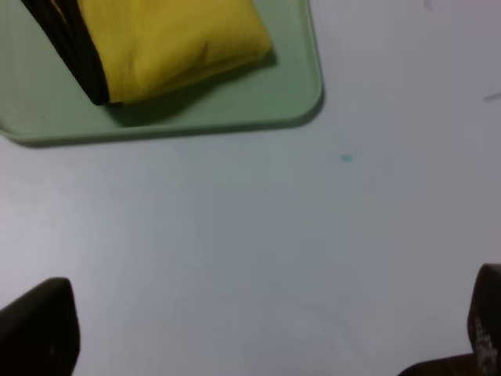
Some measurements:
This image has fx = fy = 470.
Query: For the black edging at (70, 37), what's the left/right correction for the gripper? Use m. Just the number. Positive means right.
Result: -0.131
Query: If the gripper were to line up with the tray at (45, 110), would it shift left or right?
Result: left
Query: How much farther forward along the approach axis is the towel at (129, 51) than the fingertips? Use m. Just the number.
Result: 0.245
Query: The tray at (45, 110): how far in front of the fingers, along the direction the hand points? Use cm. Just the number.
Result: 25.9
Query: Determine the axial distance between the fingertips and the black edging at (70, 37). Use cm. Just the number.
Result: 25.1
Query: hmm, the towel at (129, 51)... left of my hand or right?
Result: left
